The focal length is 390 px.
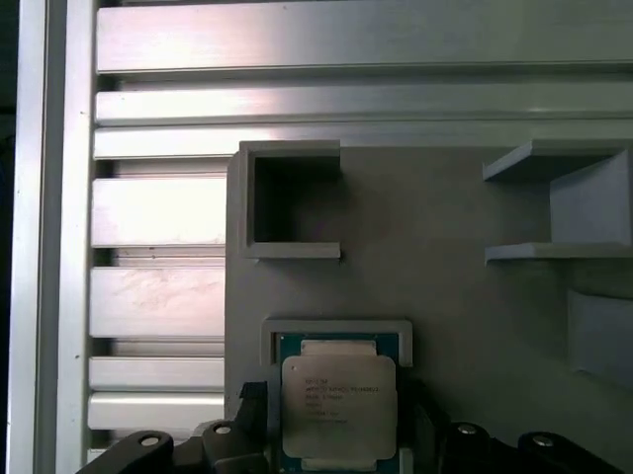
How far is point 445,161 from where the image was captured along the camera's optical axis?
163 mm

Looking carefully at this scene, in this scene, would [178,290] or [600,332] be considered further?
[178,290]

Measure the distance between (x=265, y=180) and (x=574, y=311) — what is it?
0.13 m

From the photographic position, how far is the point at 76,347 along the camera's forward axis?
0.562 feet

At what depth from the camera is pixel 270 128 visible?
6.86 inches

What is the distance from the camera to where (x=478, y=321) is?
0.16m

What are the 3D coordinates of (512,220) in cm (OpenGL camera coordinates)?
(8.2, 0.8, -16.1)

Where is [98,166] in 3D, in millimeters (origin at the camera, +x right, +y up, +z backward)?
(-98, 34, -178)

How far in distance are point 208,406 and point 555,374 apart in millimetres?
145

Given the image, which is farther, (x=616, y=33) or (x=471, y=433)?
(x=616, y=33)

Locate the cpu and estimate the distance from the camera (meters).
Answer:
(339, 399), 0.145 meters

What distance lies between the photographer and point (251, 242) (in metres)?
0.12

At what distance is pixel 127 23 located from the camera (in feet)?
0.58

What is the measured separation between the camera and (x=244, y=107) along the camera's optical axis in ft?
0.57

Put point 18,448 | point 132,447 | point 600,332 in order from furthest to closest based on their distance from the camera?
1. point 18,448
2. point 600,332
3. point 132,447

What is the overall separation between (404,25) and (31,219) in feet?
0.62

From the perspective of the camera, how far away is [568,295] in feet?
0.52

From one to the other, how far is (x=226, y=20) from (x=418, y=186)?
115 mm
